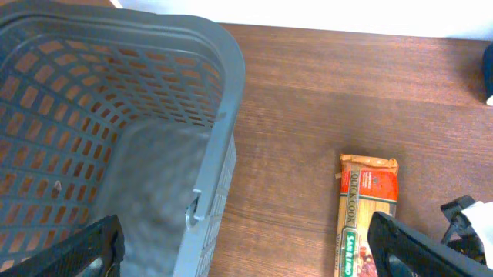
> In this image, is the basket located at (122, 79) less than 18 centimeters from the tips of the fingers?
no
